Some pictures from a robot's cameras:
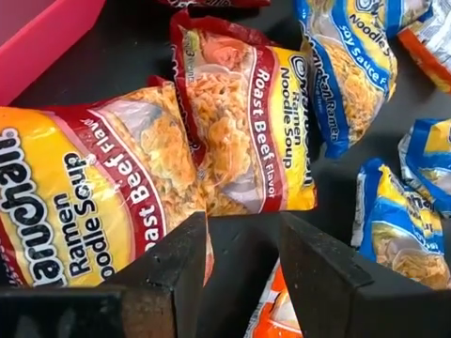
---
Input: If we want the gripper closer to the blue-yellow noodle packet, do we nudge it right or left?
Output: right
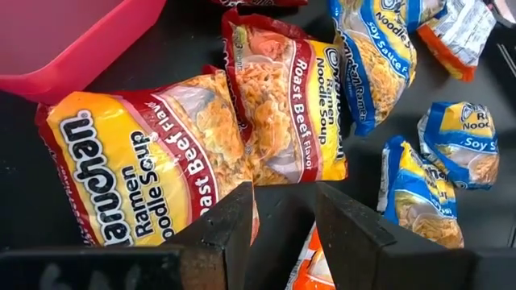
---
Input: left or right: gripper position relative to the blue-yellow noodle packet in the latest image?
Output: left
